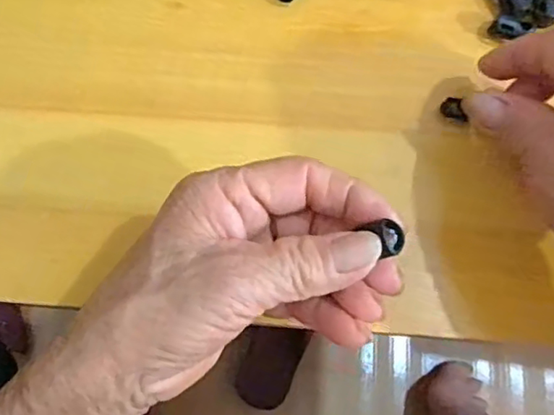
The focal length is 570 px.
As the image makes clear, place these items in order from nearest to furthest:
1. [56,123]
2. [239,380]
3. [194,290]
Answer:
[194,290] < [56,123] < [239,380]

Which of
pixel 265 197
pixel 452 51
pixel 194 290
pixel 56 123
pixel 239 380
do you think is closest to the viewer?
pixel 194 290

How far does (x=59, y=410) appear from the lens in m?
0.204

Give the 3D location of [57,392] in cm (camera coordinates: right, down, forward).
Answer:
(-8.2, 6.9, 20.1)

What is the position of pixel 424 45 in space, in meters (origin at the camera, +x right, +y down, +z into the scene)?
(0.075, -0.086, 0.325)

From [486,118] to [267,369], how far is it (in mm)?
513

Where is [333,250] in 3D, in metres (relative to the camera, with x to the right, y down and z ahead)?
(0.019, 0.016, 0.218)

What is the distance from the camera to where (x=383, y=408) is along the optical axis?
760 millimetres

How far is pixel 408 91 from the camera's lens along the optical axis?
0.317 m

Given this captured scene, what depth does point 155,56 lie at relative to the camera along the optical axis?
11.51 inches

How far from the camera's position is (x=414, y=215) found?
0.977ft

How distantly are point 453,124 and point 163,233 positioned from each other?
0.565ft

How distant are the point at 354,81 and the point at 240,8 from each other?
0.236 feet

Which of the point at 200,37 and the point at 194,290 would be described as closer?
the point at 194,290

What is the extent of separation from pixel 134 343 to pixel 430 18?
0.238 m

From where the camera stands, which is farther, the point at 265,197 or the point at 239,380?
the point at 239,380

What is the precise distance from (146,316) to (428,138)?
18.0 cm

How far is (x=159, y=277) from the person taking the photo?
203 millimetres

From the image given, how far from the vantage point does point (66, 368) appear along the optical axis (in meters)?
0.200

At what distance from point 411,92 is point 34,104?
0.647ft

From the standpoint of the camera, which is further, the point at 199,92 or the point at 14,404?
the point at 199,92

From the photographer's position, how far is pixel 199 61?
0.968 feet

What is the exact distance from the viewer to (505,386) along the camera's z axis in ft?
2.679
